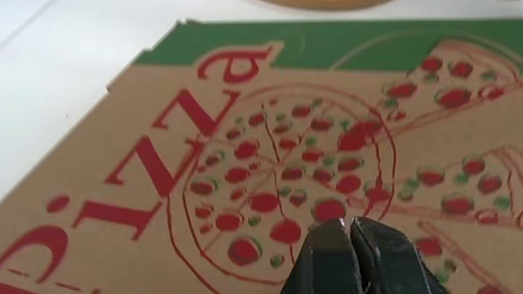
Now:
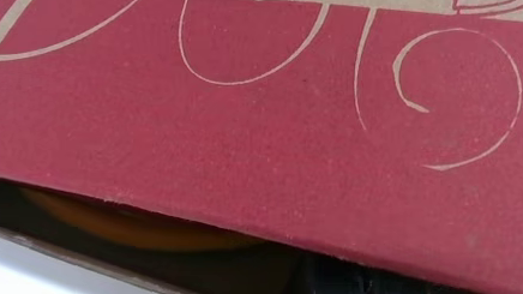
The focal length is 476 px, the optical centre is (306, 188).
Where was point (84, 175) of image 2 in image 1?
out of view
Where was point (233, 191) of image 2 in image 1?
out of view
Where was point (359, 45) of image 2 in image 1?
out of view
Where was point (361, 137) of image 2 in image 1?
out of view
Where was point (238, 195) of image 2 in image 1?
out of view
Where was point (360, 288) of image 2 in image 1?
on the gripper
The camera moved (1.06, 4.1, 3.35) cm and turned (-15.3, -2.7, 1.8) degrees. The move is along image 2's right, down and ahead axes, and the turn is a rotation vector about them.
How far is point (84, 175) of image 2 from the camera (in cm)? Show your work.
Same point in image 1: out of view, so can't triangulate
Depth by eye ~ 8.2 cm
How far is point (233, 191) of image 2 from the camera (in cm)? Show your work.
Same point in image 1: out of view, so can't triangulate
Depth by eye ~ 7.5 cm
